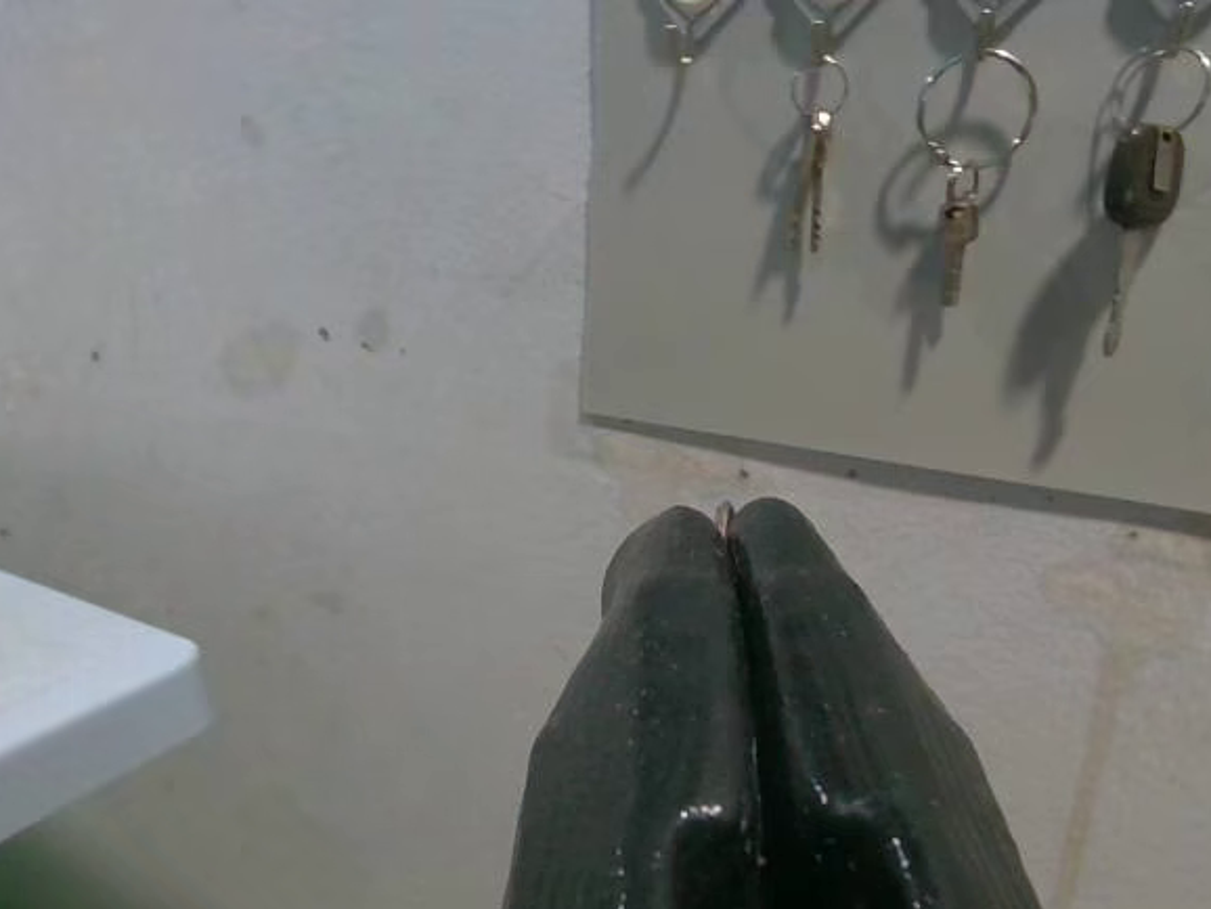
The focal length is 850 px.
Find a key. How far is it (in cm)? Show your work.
Location: (1142, 183)
Opposite edges: (1116, 350), (1153, 127)
Apparent span = sqrt((1153 - 1116)^2 + (350 - 127)^2) = 226 px
True span ≈ 7.6 cm
Distance from the camera = focal length * true span / apparent span = 850 * 7.6 / 226 = 28.6 cm
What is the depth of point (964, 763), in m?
0.064
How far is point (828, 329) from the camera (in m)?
0.364
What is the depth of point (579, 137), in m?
0.402
